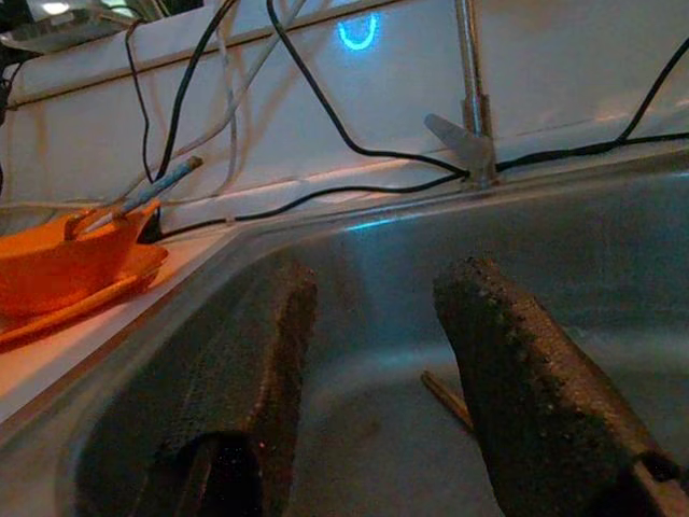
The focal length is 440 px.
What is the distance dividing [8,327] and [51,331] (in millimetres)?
42

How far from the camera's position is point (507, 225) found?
40.7 cm

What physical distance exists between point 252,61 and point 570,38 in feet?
1.09

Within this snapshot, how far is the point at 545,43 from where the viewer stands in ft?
1.43

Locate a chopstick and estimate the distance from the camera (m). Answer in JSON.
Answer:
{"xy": [447, 397], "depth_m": 0.412}

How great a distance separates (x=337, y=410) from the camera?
0.42 meters

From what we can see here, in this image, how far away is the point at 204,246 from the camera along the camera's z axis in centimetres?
46.0

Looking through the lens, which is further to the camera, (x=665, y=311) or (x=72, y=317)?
(x=665, y=311)

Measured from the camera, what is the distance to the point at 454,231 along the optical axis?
418 mm

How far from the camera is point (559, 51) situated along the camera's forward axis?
43.5 cm

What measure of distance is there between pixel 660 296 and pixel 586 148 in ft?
0.54

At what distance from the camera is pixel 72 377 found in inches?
9.16

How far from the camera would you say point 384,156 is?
0.44 meters

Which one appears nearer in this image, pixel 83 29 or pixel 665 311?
pixel 665 311

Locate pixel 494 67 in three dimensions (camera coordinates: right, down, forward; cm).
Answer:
(15.7, -19.3, 44.8)

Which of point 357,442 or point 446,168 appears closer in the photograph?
point 357,442

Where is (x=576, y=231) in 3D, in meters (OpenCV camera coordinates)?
(0.214, -0.019, 0.394)

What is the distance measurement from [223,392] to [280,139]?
47.6 cm
